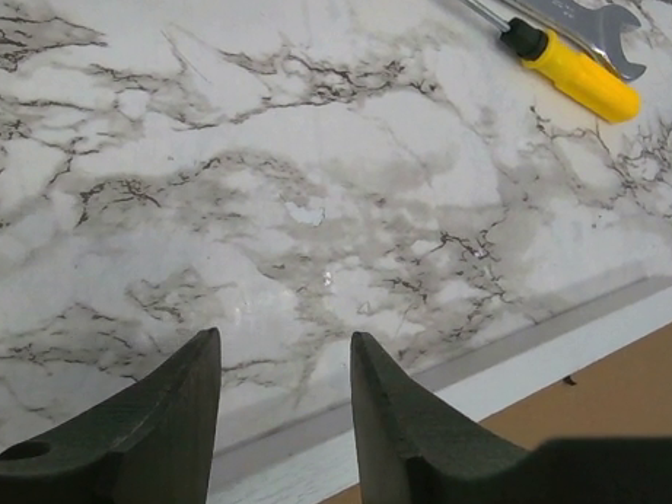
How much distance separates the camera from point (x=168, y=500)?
I'd estimate 92 millimetres.
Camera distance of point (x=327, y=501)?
It's 197 millimetres away.
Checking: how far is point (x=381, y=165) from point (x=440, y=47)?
Close to 68 millimetres.
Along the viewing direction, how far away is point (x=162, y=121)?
Roughly 189 millimetres from the viewpoint.
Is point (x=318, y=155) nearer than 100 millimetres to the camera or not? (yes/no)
no
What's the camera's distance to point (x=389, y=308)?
Estimated at 232 millimetres.
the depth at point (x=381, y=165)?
Its depth is about 237 millimetres.
